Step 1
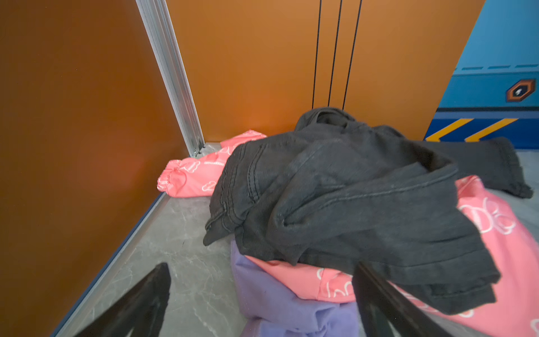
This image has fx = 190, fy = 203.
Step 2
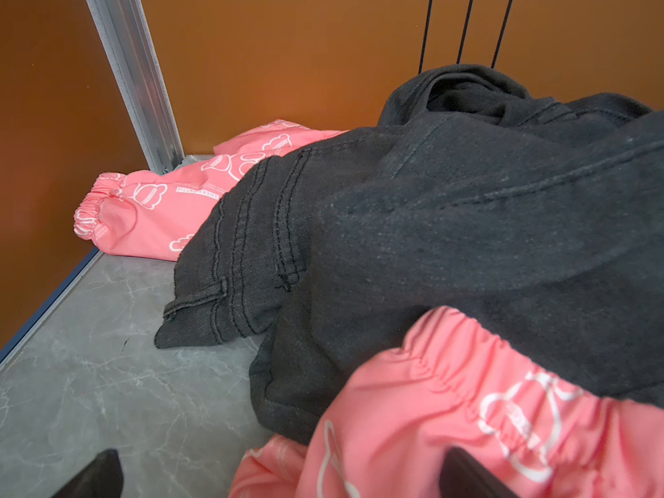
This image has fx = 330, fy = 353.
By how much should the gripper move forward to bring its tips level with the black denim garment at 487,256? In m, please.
0.047 m or so.
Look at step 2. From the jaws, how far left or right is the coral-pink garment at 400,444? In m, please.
Probably 0.034 m right.
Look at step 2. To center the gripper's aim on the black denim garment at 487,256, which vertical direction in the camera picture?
That's a move up.
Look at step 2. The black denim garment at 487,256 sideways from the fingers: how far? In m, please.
Just about 0.074 m right.
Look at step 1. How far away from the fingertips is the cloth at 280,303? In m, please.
Something like 0.130 m.
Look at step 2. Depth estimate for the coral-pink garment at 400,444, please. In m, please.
Estimated at 0.095 m.
